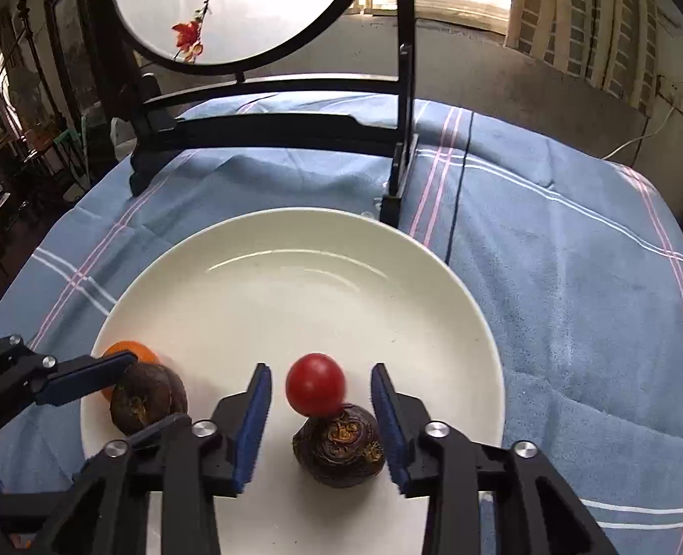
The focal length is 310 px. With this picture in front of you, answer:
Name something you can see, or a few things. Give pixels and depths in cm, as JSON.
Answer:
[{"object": "plate", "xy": [320, 279], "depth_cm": 21.3}, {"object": "blue tablecloth", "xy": [568, 304], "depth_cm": 19.8}, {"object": "red tomato", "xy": [314, 390], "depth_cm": 12.5}]

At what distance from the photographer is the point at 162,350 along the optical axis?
184 millimetres

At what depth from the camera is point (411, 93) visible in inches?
8.72

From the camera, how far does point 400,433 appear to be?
0.249ft

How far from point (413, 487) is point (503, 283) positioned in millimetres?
193

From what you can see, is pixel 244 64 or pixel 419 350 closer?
pixel 419 350

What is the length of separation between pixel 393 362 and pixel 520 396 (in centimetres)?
8.9

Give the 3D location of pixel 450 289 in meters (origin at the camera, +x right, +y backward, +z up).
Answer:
(0.066, -0.176, -0.007)

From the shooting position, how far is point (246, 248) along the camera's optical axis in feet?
0.730

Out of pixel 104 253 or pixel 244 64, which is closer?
pixel 244 64

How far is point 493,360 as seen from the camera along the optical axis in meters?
0.143

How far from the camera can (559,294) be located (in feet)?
0.668

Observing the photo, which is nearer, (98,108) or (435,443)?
(435,443)

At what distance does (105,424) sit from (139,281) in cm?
10.6

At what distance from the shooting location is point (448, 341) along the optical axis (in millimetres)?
168

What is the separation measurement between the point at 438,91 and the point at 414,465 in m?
0.979

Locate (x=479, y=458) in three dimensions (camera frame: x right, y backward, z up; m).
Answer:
(0.038, -0.066, -0.048)

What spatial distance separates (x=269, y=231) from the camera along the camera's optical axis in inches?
8.75
